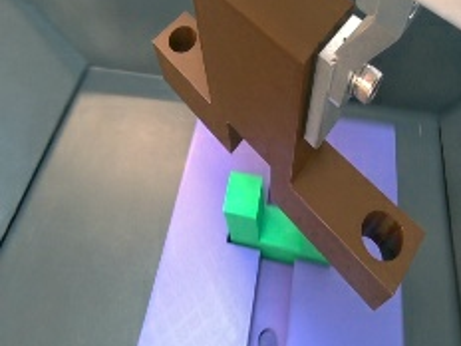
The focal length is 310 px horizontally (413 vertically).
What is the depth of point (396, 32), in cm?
9.4
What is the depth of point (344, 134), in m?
0.355
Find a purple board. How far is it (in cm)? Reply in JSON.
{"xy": [197, 329], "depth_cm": 28.1}
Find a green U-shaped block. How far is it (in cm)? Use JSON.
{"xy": [253, 223], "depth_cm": 27.2}
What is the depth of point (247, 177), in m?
0.280
